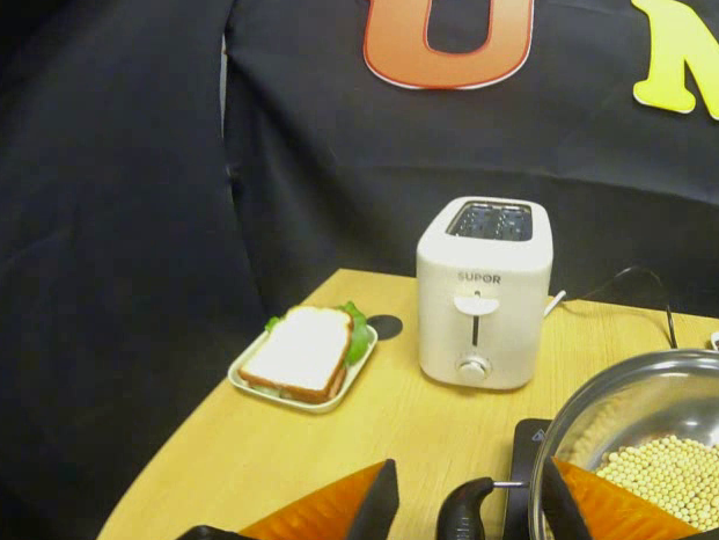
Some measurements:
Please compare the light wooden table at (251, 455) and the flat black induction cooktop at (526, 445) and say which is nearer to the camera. the flat black induction cooktop
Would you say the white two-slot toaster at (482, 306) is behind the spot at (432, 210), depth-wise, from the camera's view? no
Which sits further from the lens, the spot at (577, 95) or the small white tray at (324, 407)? the spot at (577, 95)
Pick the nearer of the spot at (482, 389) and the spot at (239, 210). the spot at (482, 389)
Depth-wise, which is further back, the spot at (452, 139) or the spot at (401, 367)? the spot at (452, 139)
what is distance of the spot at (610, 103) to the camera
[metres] ~0.410 meters
